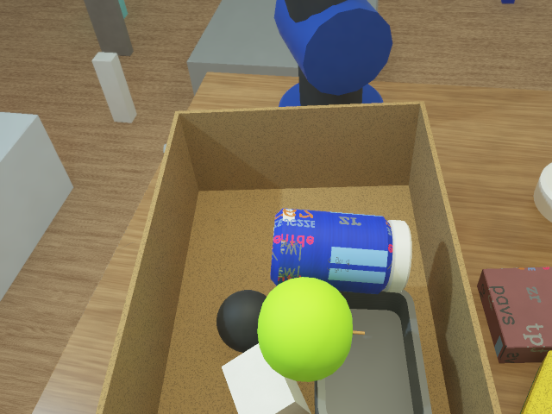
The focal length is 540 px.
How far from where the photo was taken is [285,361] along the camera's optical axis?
0.38 meters

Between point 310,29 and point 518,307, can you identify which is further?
point 310,29

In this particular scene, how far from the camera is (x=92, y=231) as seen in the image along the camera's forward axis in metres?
1.73

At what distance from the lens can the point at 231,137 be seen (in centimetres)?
59.6

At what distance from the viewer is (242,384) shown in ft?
1.42

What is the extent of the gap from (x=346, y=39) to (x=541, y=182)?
0.26m

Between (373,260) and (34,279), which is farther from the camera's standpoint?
(34,279)

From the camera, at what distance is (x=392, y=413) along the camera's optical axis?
0.43 meters

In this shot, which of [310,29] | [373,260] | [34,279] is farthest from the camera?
[34,279]

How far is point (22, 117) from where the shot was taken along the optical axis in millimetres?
1632

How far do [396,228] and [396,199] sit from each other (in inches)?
7.83

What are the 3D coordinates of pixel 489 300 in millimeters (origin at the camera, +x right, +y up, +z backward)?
(198, -87, -503)

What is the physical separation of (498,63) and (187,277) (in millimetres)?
1999

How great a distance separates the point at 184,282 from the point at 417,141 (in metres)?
0.29

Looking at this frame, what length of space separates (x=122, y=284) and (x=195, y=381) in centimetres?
14.5

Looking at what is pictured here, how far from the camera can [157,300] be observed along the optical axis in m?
0.48

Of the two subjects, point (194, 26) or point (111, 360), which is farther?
point (194, 26)

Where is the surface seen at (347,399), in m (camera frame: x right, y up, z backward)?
(0.057, -0.155, -0.435)

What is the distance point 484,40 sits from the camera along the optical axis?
2.31 metres

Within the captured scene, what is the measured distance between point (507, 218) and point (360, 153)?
0.18 meters

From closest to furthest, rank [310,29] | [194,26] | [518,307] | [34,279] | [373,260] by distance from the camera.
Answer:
[373,260] → [518,307] → [310,29] → [34,279] → [194,26]

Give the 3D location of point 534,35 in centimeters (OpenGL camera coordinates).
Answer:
(109.5, 72.6, -229.9)

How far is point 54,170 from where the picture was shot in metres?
1.75
